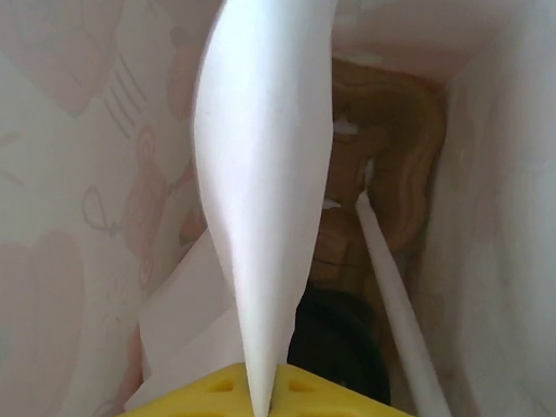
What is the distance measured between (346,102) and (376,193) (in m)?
0.056

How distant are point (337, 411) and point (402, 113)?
206 millimetres

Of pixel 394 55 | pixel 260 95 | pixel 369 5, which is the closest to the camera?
pixel 260 95

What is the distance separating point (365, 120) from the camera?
10.22 inches

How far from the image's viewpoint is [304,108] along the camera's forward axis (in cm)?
6.3

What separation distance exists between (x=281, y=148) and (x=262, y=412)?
0.041 meters

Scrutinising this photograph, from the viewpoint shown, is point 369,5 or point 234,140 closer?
point 234,140

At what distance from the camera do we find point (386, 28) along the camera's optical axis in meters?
0.177

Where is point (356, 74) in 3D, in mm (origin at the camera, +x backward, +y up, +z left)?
(-227, 70, -41)

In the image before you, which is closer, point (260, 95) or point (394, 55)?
point (260, 95)

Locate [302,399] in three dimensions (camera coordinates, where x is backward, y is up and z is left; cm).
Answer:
(-7.2, -3.3, -0.4)

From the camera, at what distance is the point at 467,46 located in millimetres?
182

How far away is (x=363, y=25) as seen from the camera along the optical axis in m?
0.178

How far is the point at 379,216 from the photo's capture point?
0.825 ft

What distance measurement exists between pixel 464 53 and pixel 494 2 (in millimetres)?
42

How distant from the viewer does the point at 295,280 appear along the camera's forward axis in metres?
0.070

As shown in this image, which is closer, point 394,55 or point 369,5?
point 369,5

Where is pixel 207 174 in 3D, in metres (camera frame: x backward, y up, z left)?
(-0.063, 0.005, 0.011)

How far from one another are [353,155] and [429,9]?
0.116m

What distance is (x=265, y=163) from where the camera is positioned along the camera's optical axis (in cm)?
6.0

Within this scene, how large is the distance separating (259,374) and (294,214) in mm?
25

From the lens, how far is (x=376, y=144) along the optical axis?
0.263m

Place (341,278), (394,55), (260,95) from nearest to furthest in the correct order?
(260,95) → (394,55) → (341,278)
